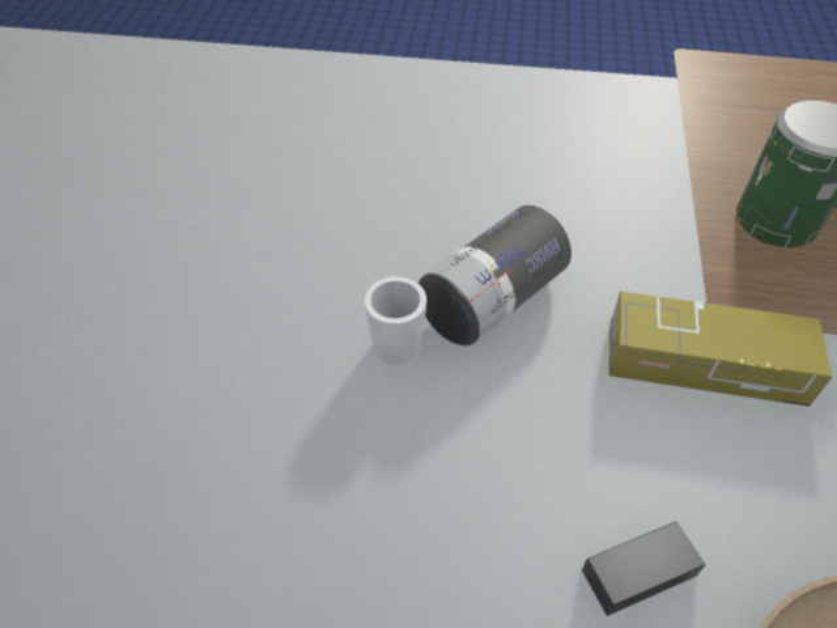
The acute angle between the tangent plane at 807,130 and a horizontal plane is 0°.
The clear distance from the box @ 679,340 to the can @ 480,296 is 51 millimeters.
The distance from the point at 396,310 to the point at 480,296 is 73 millimeters.
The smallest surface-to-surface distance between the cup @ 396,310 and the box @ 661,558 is 197 millimeters.
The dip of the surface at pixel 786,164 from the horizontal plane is 90°.
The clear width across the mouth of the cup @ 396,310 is 37 millimeters.
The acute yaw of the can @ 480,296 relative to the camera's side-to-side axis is 44°.
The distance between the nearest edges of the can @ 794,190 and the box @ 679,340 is 115 millimeters.
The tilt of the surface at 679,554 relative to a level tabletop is 0°.
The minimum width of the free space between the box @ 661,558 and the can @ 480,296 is 178 millimeters.
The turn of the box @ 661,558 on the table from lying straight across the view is 22°.
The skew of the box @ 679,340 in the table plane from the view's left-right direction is 11°.
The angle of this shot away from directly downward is 40°.
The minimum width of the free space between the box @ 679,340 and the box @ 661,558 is 122 millimeters.
